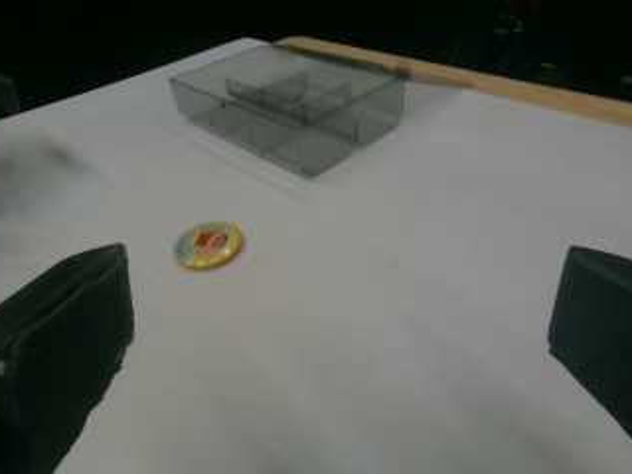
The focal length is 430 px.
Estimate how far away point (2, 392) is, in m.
0.054
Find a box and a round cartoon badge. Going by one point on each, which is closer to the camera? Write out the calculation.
Box: at (301, 105), depth ≈ 42.1 cm
Round cartoon badge: at (210, 241), depth ≈ 27.3 cm
Comparison: 27.3 < 42.1
Closer to the camera: round cartoon badge
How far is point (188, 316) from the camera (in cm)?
23.4
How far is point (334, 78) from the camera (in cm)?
41.4
